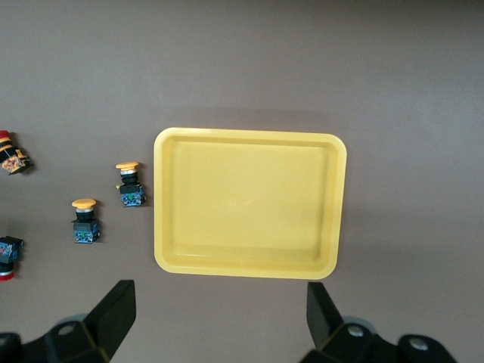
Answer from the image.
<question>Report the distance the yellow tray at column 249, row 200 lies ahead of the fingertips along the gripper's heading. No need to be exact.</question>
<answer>Around 38 cm to go.</answer>
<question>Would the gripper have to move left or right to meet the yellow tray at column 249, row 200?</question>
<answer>Easy: right.</answer>
